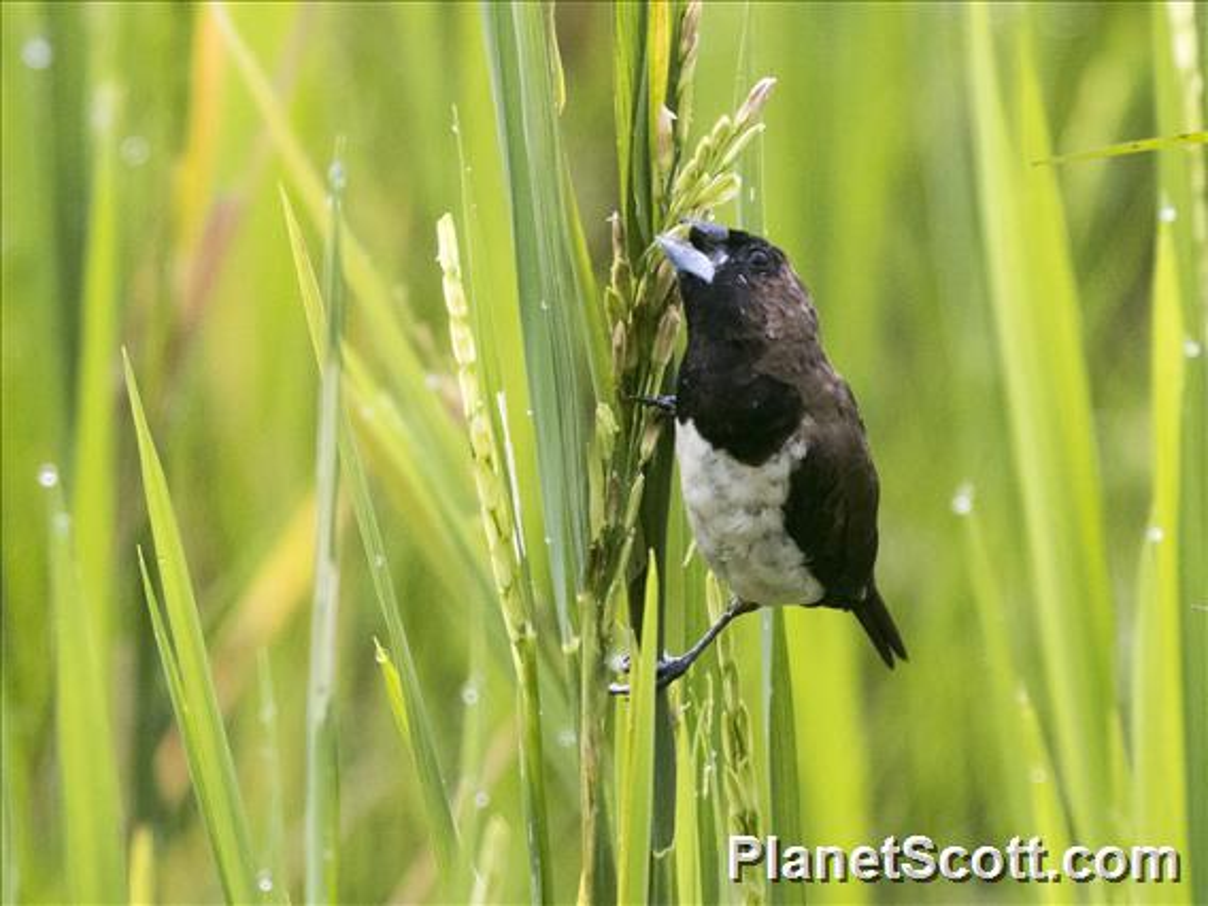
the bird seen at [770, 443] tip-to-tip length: 105 mm.
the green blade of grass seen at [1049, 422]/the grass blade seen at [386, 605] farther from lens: The green blade of grass.
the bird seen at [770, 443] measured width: 41 mm.
